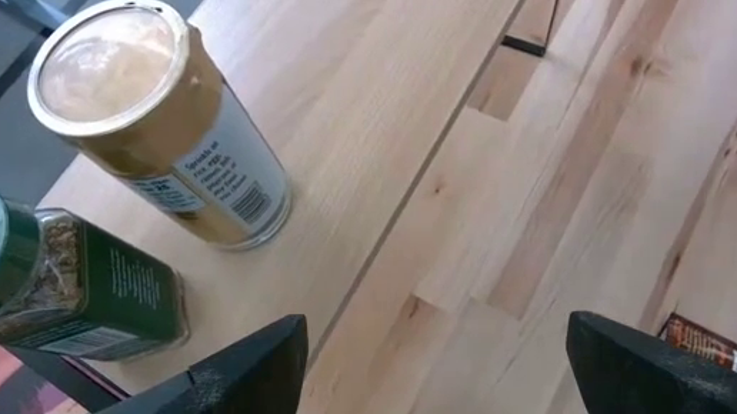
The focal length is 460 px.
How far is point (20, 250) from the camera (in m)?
0.146
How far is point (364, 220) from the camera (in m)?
0.244
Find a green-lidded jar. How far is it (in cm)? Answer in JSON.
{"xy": [30, 273], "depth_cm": 15.0}
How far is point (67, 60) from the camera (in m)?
0.159
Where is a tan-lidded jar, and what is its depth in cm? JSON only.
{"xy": [159, 123], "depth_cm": 15.0}
